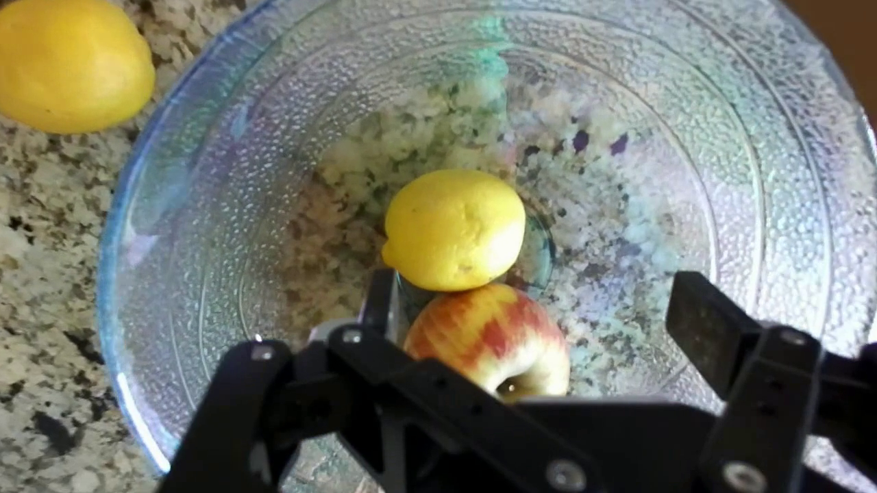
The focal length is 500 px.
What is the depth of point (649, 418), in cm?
9.2
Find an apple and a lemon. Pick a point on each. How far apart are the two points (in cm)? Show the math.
Apple: pixel (482, 329), depth ≈ 22.2 cm
Lemon: pixel (455, 221), depth ≈ 21.8 cm
Offset across the image ≈ 4.9 cm
Depth offset = 22.2 − 21.8 = 0.4 cm
Total distance = √(offset across the image² + depth offset²) = √(4.9² + 0.4²) = 4.9 cm
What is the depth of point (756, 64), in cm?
18.1
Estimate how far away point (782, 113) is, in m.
0.191
